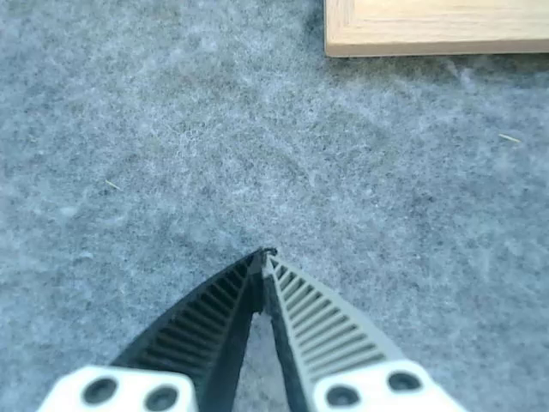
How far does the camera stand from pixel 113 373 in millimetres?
74

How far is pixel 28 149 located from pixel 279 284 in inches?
4.11

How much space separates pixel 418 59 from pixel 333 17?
0.109 feet

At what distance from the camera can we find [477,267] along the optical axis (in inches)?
5.03

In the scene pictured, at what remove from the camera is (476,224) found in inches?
5.09

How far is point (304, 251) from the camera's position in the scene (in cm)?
13.1

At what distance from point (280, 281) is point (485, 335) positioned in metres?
0.071

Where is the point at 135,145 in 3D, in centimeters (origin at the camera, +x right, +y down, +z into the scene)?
(-4.9, -2.2, 13.8)

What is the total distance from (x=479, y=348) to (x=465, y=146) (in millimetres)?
67

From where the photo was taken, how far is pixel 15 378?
5.18 inches

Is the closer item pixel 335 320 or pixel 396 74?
pixel 335 320

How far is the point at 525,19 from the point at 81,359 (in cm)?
18.7

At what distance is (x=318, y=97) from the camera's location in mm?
137

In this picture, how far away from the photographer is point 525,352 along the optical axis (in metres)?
0.124

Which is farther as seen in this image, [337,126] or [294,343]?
[337,126]

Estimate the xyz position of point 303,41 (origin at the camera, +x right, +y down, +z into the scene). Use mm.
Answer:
(10, -59, 139)

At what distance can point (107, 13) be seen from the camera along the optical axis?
5.68 inches

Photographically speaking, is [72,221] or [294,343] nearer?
[294,343]

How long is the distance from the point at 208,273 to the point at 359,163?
0.064 m

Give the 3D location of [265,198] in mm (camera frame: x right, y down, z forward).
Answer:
(-3, -3, 134)

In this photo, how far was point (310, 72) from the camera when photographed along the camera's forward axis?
0.452 feet
